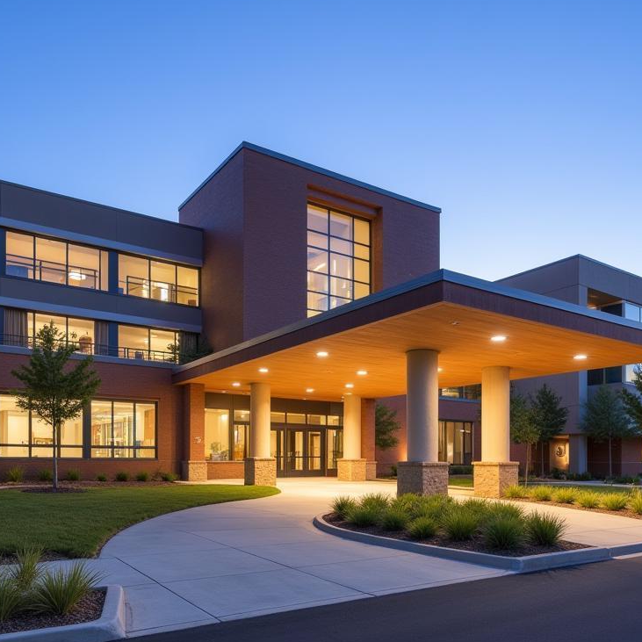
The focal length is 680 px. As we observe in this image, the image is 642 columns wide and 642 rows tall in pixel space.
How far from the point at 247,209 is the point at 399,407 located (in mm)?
15664

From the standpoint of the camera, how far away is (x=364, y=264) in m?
39.7

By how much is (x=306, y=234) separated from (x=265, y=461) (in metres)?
13.5

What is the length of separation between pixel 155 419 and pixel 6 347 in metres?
7.48

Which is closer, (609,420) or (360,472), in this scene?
(360,472)

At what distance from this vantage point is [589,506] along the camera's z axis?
17988 millimetres

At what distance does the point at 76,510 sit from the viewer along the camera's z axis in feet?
50.8

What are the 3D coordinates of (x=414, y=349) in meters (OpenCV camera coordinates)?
(2.77, 0.84, 20.40)

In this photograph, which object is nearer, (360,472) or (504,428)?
(504,428)

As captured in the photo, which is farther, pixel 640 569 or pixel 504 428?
pixel 504 428

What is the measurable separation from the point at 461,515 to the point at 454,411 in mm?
31960

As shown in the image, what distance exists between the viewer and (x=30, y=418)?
27.8 metres

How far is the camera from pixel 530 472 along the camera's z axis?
48.7m

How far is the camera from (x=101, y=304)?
3276 cm

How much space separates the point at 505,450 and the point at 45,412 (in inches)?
611

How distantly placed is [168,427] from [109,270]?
8334mm

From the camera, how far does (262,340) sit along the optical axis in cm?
2209

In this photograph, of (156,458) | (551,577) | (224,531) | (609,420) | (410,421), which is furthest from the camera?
(609,420)

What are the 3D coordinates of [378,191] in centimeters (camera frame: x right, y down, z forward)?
(329, -749, 3957)

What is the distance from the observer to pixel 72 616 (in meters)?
6.67

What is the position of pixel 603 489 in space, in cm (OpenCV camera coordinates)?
(1167, 697, 2845)

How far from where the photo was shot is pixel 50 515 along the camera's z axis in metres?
14.3

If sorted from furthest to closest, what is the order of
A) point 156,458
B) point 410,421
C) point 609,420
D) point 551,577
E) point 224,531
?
point 609,420, point 156,458, point 410,421, point 224,531, point 551,577
